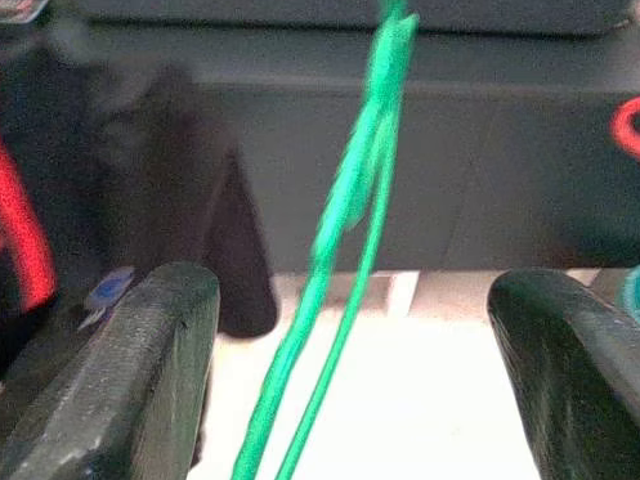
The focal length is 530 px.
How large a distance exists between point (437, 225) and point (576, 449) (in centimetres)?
75.0

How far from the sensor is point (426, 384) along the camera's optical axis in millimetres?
972

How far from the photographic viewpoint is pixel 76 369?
6.3 centimetres

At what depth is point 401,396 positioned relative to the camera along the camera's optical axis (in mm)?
951

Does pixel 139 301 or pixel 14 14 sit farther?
pixel 14 14

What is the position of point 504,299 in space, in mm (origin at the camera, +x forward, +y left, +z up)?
(93, -33, -11)

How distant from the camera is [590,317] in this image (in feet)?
0.236

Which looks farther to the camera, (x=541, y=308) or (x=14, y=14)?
(x=14, y=14)

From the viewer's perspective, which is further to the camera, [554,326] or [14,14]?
[14,14]

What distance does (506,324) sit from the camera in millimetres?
92

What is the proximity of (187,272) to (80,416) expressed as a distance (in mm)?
37

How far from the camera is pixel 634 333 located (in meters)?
0.068

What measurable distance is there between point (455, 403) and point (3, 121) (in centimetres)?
88.7

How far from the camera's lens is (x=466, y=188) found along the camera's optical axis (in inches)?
29.95

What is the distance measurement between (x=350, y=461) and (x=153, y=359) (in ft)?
2.860

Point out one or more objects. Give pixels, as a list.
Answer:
- green hanger [335, 220]

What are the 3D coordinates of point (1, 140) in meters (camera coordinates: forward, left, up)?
(0.230, 0.139, 0.043)

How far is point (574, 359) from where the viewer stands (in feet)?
0.227
